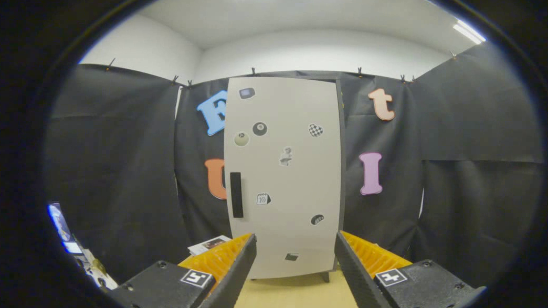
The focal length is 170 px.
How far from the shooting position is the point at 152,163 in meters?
0.958

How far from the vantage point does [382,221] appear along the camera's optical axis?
3.066 ft

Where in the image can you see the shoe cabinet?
[287, 177]

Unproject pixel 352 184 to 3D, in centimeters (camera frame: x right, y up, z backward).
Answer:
(50.5, -21.6, -100.4)

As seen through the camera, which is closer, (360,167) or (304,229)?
(304,229)

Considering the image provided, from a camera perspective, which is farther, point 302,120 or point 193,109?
point 193,109

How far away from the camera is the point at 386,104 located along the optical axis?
3.304 ft

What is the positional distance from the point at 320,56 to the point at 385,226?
1.616m

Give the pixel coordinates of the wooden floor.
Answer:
(292, 303)

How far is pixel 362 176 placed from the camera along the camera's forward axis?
0.996m

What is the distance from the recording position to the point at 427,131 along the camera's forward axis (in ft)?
2.789

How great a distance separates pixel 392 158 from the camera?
968 millimetres

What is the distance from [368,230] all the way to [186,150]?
1.463m

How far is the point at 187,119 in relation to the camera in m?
1.196

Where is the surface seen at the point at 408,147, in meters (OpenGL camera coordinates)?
(0.939, 0.090, -0.946)

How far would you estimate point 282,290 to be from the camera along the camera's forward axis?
508 mm

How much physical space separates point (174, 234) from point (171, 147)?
732 millimetres

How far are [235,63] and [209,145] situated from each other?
36.88 inches

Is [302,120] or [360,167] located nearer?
[302,120]
